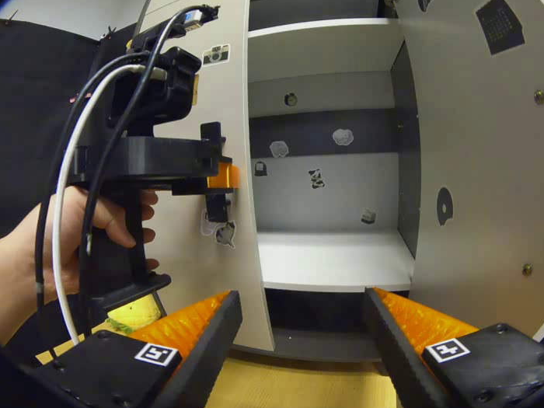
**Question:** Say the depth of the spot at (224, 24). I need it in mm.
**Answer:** 280 millimeters

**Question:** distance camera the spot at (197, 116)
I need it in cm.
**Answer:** 32.4 centimeters

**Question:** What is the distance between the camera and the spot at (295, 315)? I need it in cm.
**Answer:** 52.8 centimeters

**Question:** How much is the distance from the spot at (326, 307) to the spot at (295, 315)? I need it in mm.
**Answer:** 77 millimeters

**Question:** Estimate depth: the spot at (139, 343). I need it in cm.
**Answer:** 8.1 centimeters

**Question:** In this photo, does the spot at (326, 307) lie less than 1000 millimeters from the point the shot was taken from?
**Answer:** yes

